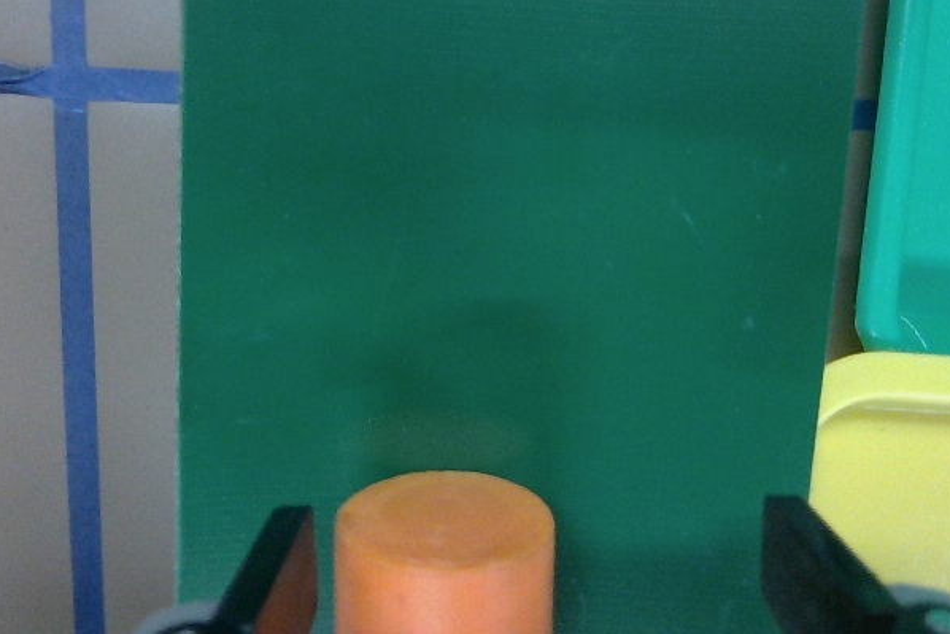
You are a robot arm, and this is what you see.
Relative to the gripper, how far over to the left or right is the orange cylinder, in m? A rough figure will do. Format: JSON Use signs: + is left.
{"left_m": 0.02}

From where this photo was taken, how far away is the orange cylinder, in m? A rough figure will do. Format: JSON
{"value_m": 0.14}

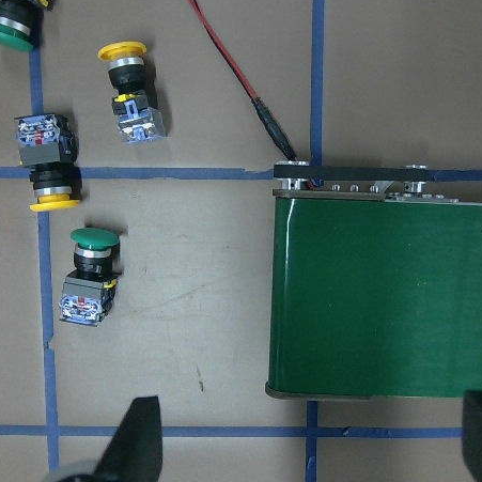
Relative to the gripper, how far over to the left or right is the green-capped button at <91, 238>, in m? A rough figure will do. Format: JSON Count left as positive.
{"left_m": 0.16}

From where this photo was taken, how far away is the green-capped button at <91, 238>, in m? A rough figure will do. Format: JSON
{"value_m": 0.41}

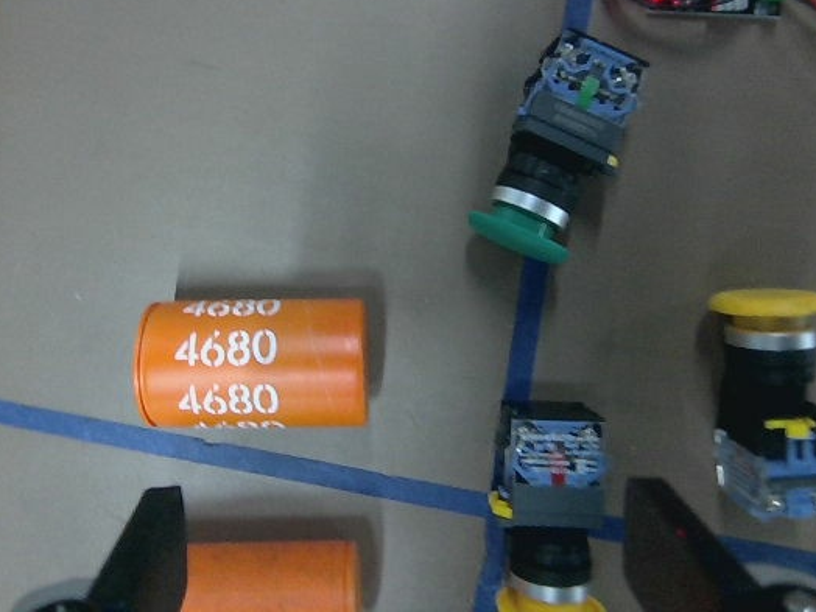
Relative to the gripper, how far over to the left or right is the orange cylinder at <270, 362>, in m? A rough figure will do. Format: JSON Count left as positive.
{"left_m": 0.04}

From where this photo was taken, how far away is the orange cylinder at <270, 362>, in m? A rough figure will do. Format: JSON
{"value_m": 0.25}

